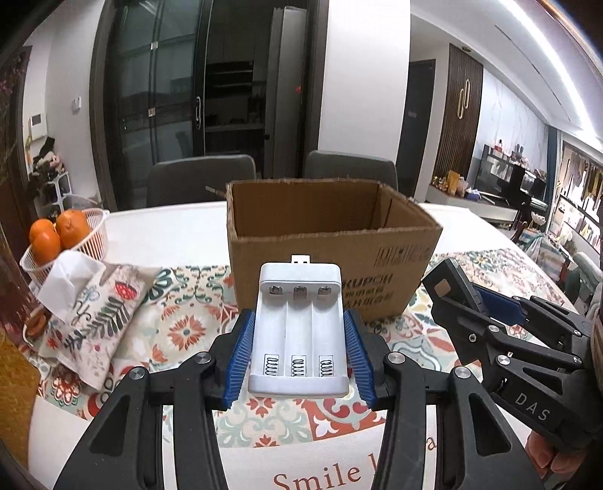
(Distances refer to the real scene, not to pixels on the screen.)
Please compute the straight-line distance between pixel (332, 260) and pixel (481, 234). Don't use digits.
six hundred seventy-nine millimetres
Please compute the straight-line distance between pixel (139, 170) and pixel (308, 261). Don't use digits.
one thousand seven hundred eleven millimetres
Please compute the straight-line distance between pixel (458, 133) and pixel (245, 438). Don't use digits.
three thousand two hundred forty-two millimetres
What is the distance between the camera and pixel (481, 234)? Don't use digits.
five hundred eighty millimetres
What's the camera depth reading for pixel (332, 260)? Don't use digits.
two hundred eight millimetres
